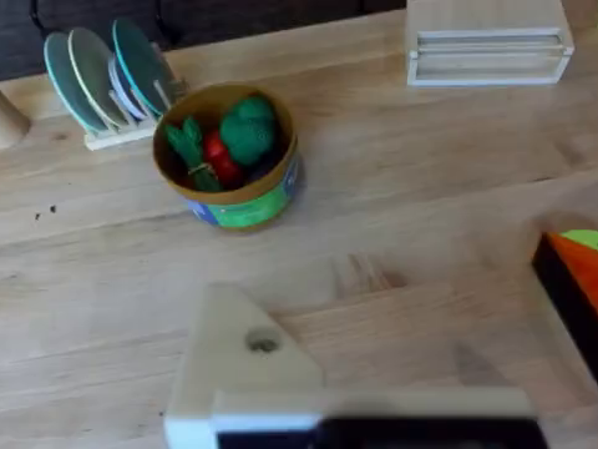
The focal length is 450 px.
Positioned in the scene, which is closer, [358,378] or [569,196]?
[358,378]

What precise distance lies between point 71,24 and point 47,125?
6.458ft

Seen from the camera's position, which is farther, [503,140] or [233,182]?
[503,140]

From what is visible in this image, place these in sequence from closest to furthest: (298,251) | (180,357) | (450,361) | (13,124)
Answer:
(450,361) < (180,357) < (298,251) < (13,124)

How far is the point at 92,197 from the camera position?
547 millimetres

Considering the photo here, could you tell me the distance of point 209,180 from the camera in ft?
1.49

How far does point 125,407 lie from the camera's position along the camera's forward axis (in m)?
0.42

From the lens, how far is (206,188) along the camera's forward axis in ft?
1.49

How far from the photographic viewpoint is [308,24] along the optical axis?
1955 mm

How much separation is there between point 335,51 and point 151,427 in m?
0.50

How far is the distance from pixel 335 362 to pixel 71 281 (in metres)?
0.29

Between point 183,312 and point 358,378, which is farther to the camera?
point 183,312

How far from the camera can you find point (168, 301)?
0.47 m

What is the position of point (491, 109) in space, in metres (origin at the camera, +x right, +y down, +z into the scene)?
(0.232, -0.139, 0.537)

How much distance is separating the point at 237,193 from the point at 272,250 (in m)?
0.10

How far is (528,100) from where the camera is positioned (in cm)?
53.6

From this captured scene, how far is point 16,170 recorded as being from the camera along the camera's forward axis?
0.58 metres

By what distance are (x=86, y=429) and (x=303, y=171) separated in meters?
0.33

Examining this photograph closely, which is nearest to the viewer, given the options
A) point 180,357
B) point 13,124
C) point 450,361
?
point 450,361

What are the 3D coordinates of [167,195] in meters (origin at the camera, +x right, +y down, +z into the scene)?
(-0.152, -0.034, 0.536)

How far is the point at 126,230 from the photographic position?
0.52m

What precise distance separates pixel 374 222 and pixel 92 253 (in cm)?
30.9

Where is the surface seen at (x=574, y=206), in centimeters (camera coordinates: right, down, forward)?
(29.1, -1.9, 46.2)
